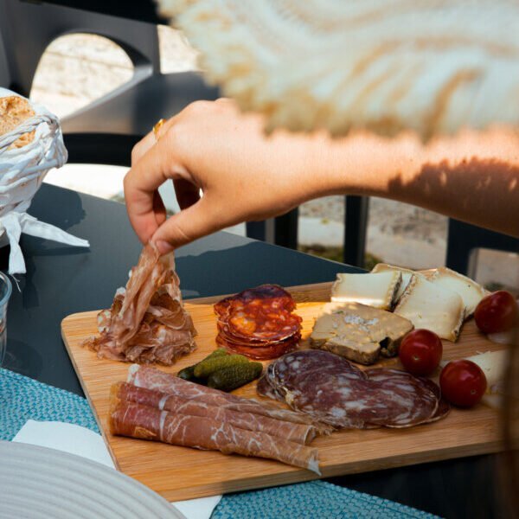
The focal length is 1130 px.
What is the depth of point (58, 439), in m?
0.715
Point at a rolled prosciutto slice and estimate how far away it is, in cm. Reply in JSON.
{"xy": [205, 434], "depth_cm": 71.0}
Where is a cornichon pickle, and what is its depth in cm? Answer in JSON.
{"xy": [234, 376], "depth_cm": 77.0}
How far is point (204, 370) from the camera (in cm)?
77.3
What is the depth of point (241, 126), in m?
0.635
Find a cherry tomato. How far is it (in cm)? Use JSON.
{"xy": [463, 383], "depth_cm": 75.0}
